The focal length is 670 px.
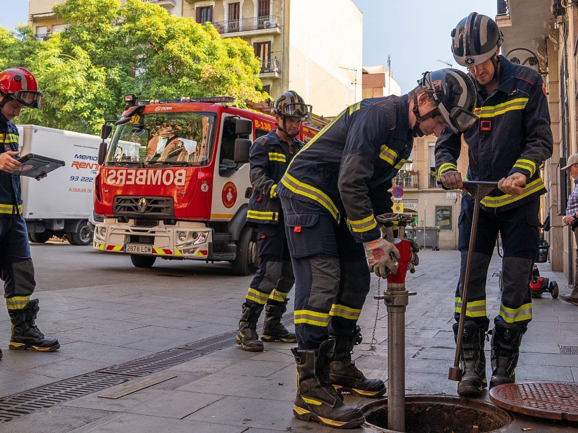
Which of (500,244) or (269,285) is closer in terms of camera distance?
(500,244)

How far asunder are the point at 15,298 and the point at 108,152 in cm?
733

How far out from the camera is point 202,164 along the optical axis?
37.0 ft

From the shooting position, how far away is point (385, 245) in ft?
10.8

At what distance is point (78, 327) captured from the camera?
622cm

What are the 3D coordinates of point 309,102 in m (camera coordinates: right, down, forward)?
(1.36, -7.53, 44.51)

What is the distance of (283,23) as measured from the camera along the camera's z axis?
4305 cm

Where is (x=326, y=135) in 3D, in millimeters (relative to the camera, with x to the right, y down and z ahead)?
(209, -447, 3720)

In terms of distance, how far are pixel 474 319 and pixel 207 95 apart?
91.7 feet

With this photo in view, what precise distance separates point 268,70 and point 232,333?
37.9m

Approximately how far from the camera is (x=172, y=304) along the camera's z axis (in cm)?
808

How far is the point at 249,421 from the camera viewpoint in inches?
131

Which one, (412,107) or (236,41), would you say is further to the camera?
(236,41)

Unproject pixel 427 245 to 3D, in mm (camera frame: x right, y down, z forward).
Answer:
(7270, 1509, 34966)

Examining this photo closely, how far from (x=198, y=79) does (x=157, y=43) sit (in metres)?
2.43

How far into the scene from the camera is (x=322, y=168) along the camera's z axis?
12.1 feet

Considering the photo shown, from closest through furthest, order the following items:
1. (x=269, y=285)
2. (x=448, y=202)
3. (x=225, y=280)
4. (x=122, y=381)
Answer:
(x=122, y=381) < (x=269, y=285) < (x=225, y=280) < (x=448, y=202)

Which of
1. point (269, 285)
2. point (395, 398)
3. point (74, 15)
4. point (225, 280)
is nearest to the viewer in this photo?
point (395, 398)

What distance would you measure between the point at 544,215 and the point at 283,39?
2622 centimetres

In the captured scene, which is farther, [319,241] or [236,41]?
[236,41]

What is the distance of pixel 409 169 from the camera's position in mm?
48047

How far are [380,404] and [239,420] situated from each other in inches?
32.2

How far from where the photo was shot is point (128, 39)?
3087cm
